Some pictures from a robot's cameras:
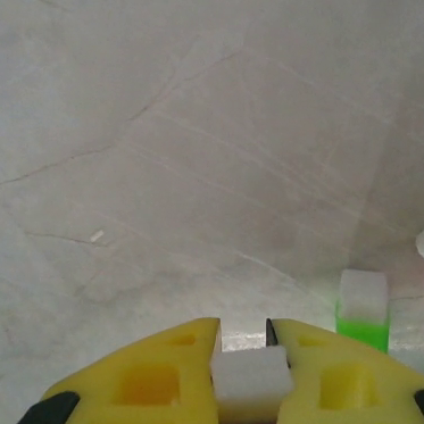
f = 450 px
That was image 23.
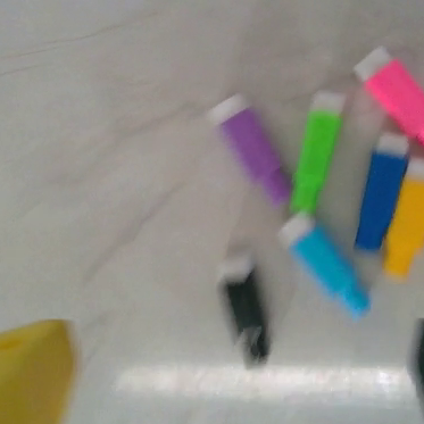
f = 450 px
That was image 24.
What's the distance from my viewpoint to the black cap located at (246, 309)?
16.8 centimeters

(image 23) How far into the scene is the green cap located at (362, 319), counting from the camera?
9.5 centimeters

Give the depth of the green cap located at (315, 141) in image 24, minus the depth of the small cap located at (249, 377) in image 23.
8.6 centimeters

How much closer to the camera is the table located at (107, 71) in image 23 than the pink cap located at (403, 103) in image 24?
4.0 centimeters

